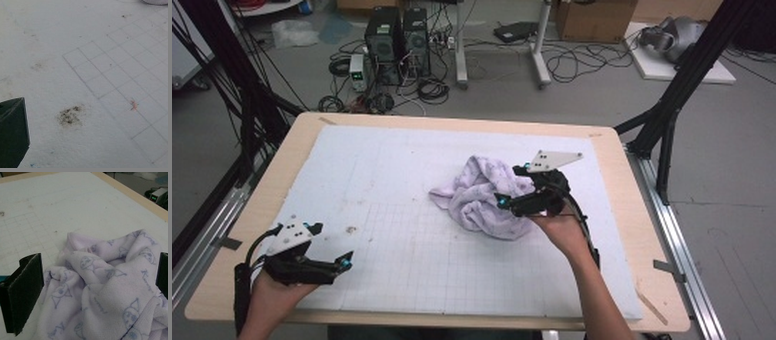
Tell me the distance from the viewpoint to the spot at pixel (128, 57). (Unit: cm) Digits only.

21.6

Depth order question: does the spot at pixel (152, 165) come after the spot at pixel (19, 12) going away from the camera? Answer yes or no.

No.

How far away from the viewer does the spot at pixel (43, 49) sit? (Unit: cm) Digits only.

24.0

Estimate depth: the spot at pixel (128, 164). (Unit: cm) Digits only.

14.5

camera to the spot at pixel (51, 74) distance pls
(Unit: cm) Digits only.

21.3

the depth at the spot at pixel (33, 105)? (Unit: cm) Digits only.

19.0

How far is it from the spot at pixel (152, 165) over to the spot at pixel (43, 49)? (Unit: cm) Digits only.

16.7

